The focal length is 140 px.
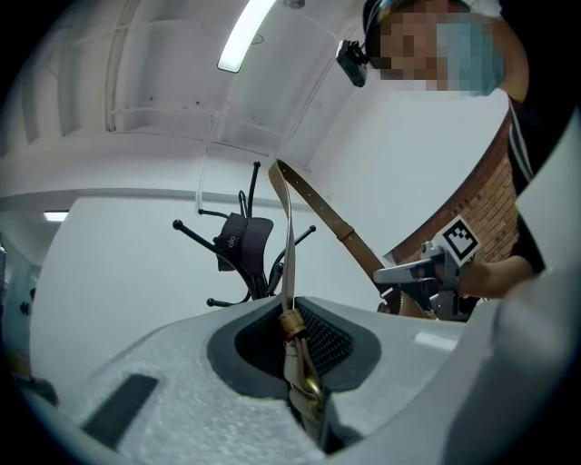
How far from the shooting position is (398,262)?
1.15 meters

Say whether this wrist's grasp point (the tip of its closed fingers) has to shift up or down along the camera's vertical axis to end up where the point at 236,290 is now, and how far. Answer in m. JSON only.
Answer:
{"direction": "down", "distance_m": 0.241}

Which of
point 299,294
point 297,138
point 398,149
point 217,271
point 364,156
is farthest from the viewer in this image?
point 297,138

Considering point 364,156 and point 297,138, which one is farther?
point 297,138

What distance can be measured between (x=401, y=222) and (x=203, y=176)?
1769mm

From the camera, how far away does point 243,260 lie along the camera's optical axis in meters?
0.30

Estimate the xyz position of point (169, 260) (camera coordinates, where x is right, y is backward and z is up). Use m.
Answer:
(-0.610, -0.543, -0.146)

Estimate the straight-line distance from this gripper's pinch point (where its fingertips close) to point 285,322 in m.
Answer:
0.03

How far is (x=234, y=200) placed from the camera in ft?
3.31

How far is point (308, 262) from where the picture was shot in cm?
95.2

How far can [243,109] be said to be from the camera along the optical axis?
1.28m

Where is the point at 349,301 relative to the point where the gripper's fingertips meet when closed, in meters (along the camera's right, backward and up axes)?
(0.401, -0.762, -0.453)

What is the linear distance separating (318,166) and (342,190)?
2.079 ft

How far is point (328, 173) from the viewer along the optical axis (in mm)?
1792

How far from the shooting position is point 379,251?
3.997ft

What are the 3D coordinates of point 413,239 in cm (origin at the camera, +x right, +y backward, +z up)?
(116.1, -105.3, -7.9)

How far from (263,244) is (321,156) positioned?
2.04 metres

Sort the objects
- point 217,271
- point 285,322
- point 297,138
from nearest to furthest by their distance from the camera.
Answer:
point 285,322 → point 217,271 → point 297,138

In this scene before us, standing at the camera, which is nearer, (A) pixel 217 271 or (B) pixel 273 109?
(A) pixel 217 271

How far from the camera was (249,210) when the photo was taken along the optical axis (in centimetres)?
41.9

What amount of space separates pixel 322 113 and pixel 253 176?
194.9 cm

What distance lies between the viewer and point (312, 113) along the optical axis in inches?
60.04

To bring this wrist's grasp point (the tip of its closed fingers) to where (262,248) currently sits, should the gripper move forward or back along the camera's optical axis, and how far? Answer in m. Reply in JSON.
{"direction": "forward", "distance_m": 0.167}

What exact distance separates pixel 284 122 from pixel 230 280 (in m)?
1.96

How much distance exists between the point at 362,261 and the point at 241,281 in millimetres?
614

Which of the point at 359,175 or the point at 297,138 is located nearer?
the point at 359,175

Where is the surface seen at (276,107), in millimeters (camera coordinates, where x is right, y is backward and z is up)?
(-193, -1383, 1566)
